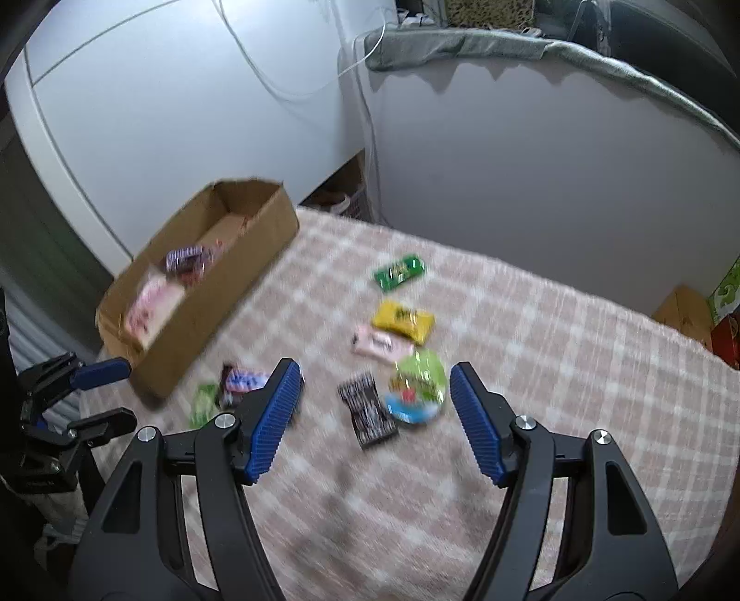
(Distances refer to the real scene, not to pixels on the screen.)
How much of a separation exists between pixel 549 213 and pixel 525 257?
16.6 centimetres

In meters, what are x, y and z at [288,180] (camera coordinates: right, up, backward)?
(-0.176, 0.238, -0.549)

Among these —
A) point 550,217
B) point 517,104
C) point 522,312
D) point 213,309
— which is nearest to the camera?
point 522,312

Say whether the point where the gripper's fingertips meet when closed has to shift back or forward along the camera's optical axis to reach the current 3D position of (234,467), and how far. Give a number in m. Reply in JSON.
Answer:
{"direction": "back", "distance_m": 0.071}

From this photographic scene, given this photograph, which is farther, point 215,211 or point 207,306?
point 215,211

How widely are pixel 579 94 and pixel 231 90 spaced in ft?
2.035

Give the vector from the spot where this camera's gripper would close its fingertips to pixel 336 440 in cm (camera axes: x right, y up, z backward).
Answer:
(-2.7, -6.7, -5.2)

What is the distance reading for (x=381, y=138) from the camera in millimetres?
670

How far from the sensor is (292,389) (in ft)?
0.332

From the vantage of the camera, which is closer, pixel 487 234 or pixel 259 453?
pixel 259 453

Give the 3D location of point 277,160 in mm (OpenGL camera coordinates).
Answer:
(-188, 266, -504)

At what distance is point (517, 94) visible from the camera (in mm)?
402

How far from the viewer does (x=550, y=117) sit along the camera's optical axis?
1.302ft

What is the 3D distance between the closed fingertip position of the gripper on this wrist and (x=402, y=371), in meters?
0.065

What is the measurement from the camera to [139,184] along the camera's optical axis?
0.288 metres

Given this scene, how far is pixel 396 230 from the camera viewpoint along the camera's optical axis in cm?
91.7

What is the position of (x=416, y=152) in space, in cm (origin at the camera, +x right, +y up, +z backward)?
(11.0, 35.4, -65.2)

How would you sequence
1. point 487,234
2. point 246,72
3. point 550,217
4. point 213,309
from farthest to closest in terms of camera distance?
1. point 487,234
2. point 550,217
3. point 246,72
4. point 213,309

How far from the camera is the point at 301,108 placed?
19.25 inches

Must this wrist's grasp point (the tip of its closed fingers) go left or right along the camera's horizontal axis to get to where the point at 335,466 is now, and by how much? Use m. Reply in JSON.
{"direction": "left", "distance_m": 0.027}

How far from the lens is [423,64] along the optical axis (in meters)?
0.448

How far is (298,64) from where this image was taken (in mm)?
423

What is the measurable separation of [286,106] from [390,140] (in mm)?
300

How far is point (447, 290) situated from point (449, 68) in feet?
1.653

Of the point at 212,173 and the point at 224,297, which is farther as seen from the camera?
the point at 212,173

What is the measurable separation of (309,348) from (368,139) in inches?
25.64

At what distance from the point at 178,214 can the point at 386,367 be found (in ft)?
1.106
